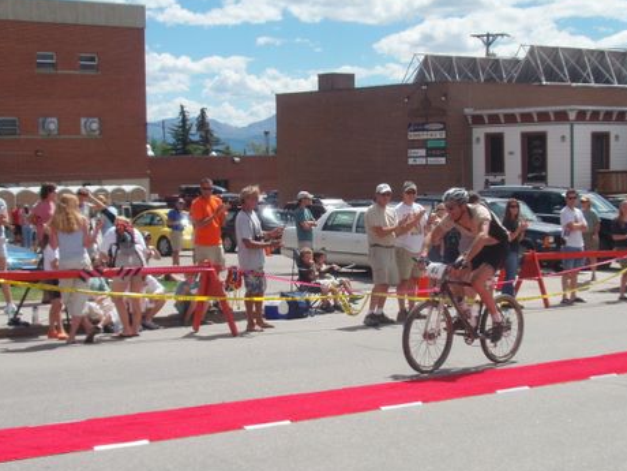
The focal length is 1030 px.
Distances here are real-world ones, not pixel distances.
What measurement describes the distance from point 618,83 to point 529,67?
5716 mm

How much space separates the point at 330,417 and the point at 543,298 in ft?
29.4

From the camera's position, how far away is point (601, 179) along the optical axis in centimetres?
4234

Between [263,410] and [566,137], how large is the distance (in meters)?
36.5

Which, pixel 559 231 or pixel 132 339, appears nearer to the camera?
pixel 132 339

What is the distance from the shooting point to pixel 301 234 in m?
17.6

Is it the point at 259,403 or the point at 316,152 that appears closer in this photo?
the point at 259,403

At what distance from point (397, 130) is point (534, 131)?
7.73 metres

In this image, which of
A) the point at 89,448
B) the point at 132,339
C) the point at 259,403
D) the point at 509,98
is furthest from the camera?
the point at 509,98

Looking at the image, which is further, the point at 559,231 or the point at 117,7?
the point at 117,7

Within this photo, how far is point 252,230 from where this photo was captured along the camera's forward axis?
13.8 meters

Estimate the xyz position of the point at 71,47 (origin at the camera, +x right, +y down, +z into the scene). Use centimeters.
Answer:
(-1211, -942, 5223)

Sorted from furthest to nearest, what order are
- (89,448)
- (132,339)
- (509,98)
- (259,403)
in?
(509,98) → (132,339) → (259,403) → (89,448)

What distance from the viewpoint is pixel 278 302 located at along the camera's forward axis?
15.3m

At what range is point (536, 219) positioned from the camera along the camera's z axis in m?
24.8

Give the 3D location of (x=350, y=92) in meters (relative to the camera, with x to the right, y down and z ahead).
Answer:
(1.88, -7.17, 51.84)

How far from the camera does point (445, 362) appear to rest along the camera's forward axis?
430 inches

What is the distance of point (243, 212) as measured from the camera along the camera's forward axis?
13.7 m

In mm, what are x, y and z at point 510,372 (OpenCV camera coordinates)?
(2019, 1398, 10525)

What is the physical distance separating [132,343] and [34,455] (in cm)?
560

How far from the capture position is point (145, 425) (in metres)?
8.17

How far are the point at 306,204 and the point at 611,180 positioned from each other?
2776 cm

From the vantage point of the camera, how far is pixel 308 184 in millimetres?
54472
